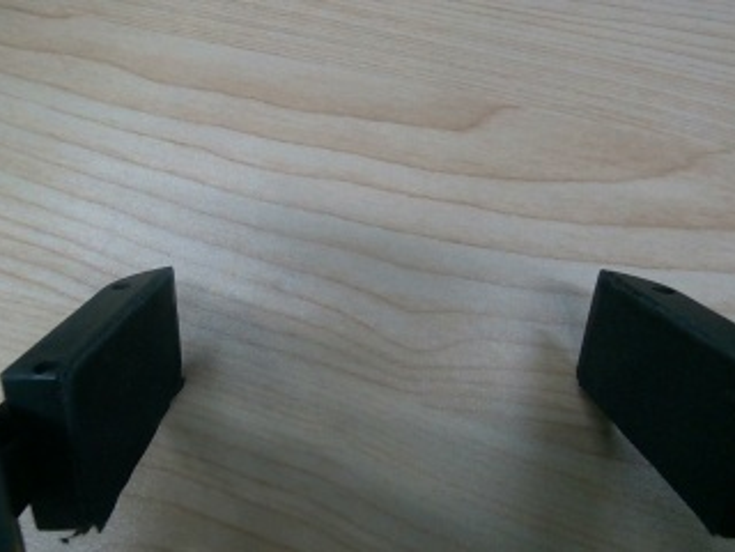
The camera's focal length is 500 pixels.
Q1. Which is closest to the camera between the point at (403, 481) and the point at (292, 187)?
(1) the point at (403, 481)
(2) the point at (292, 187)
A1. (1)

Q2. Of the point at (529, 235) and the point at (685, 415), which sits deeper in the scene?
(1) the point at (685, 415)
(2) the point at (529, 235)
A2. (2)

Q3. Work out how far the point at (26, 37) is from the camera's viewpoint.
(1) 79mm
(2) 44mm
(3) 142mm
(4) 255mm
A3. (3)

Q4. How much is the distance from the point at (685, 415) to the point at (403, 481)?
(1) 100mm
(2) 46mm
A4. (2)

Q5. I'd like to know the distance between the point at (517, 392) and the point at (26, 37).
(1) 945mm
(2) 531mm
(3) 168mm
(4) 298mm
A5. (3)

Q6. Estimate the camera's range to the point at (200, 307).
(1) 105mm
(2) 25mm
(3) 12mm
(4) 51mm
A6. (1)

